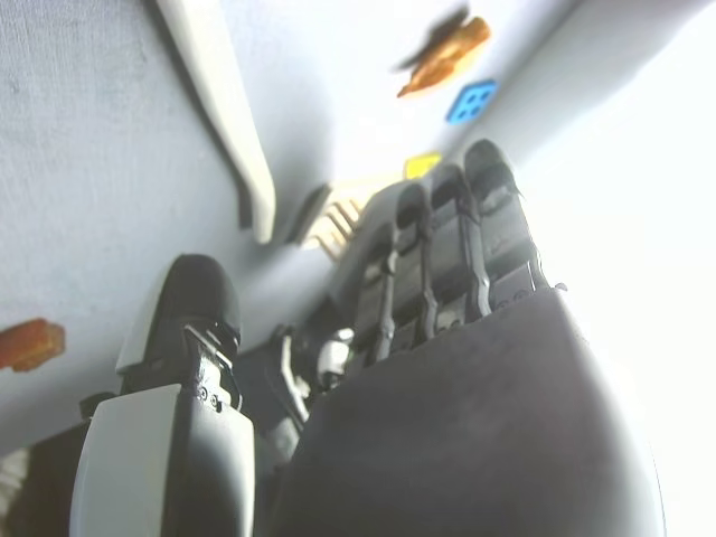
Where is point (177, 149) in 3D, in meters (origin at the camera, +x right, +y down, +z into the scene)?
(-0.126, -0.081, 0.226)

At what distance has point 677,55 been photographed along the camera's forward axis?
12.08 inches

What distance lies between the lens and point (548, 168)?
44.4 centimetres

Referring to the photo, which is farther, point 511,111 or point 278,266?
point 278,266

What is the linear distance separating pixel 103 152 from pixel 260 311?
0.463 metres

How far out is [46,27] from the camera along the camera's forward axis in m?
0.136

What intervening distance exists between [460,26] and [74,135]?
0.257 metres

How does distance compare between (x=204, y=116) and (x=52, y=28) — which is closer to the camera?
(x=52, y=28)

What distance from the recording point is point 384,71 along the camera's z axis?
0.872ft

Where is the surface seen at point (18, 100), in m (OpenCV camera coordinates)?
(-0.156, -0.078, 0.152)

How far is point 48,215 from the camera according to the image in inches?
8.43

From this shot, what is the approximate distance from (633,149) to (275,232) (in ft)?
1.297

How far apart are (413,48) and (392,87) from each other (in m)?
0.034

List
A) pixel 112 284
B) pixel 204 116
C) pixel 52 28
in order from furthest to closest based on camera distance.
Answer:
pixel 112 284 > pixel 204 116 > pixel 52 28

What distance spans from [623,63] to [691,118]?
0.323ft

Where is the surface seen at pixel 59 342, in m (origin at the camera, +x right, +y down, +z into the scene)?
(-0.270, 0.054, 0.302)

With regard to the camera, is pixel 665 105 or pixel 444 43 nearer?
pixel 444 43

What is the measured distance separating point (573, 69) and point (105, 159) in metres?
0.392

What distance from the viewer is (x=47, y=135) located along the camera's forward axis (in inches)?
6.82

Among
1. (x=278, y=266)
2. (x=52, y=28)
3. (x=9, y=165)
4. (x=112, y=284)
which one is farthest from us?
(x=278, y=266)

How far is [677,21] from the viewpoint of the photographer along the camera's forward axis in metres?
0.293

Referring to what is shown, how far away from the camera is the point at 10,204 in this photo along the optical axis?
0.193 metres

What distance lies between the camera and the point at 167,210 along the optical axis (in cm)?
27.1
